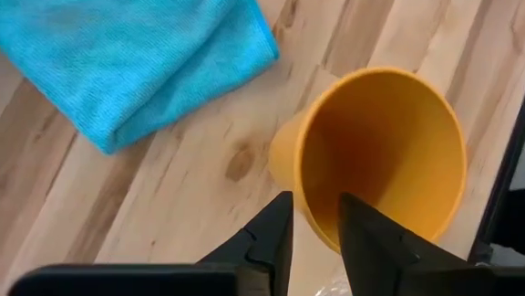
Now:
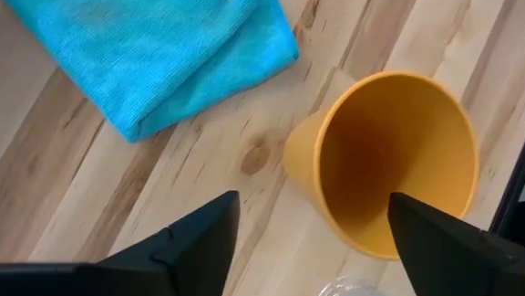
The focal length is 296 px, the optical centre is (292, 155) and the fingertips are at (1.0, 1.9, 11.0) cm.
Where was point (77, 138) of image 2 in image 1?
[50, 151]
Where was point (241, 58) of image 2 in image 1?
[219, 60]
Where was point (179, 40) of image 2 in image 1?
[152, 45]
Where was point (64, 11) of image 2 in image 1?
[28, 19]
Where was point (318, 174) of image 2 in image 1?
[300, 177]
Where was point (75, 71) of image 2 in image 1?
[43, 82]
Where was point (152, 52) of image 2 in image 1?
[124, 59]
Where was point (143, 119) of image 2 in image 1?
[118, 129]
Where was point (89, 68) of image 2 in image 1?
[58, 78]
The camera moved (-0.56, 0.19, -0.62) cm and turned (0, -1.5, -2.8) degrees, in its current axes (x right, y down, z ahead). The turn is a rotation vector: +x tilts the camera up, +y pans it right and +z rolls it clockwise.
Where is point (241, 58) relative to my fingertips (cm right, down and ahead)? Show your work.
Same point in image 1: (219, 60)
Lens distortion: small
Without the rotation = (219, 60) rotated by (0, 1.5, 2.8) degrees = (232, 57)
Shift in x = 232 - 241 = -9 px, too small to triangulate
Depth by eye ~ 22.3 cm
Right of the camera = (x - centre x) * depth / focal length = (241 - 292) * 22.3 / 296 = -3.8 cm
Down from the camera = (y - centre y) * depth / focal length = (58 - 155) * 22.3 / 296 = -7.3 cm
From the fingertips = (right, down, depth) - fingertips = (-3.8, -7.3, 22.3) - (1.0, 1.9, 11.0) = (-4.8, -9.2, 11.3) cm
Would closing now pinch that exact spot? no
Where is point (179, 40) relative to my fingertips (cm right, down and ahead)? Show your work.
Same point in image 1: (152, 45)
Lens distortion: small
Without the rotation = (152, 45) rotated by (0, 1.5, 2.8) degrees = (167, 40)
Shift in x = 167 - 179 = -12 px
Pixels from centre = 167 - 292 = -125 px
Depth = (focal length * move right - pixels from centre * move ahead) / shift = (296 * (-0.56) - (-125) * (-0.62)) / (-12) = (-165.76 - 77.5) / (-12) = -243.26 / (-12) = 20.3 cm
Right of the camera ~ -7.9 cm
Down from the camera ~ -7.9 cm
From the fingertips = (right, down, depth) - fingertips = (-7.9, -7.9, 20.3) - (1.0, 1.9, 11.0) = (-8.9, -9.8, 9.3) cm
Would closing now pinch that exact spot? no
